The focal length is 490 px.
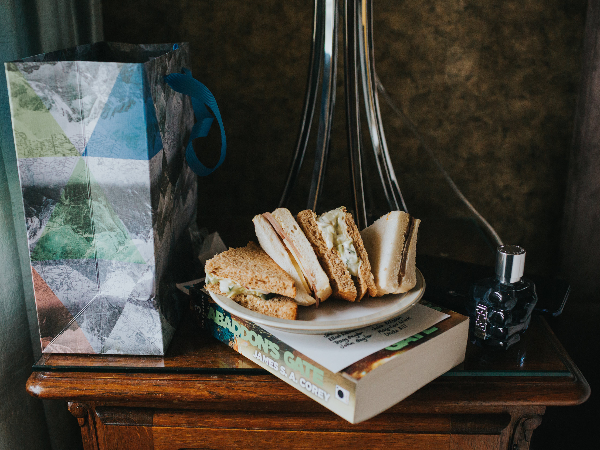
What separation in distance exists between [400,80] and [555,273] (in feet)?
1.58

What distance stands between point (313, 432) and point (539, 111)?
70 centimetres

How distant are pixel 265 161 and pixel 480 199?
42 centimetres

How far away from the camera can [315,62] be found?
64cm

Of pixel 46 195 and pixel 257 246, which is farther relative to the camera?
pixel 257 246

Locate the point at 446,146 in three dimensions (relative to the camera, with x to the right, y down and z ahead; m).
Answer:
(0.27, -0.14, 0.89)

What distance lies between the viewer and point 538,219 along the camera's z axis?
93 cm

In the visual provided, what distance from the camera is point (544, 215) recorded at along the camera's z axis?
923 millimetres

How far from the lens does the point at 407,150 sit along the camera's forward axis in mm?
904

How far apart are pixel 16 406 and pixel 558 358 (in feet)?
2.07

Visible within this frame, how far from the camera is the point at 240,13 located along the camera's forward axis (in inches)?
32.7

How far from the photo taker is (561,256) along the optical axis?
861mm

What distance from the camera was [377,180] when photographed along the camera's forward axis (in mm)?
920

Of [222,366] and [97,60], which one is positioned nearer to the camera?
[222,366]

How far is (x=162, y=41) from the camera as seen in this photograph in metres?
0.84

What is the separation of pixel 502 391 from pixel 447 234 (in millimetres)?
397

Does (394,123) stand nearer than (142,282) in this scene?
No

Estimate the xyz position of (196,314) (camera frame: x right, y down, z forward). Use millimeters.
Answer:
(-110, 95, 519)

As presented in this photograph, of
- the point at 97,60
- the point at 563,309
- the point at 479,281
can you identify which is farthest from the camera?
the point at 563,309

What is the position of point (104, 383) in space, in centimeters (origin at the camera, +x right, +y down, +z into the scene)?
(-18, 15, 46)

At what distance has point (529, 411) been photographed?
0.46 meters

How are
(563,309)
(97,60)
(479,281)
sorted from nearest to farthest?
(479,281), (97,60), (563,309)

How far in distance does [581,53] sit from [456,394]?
68 cm
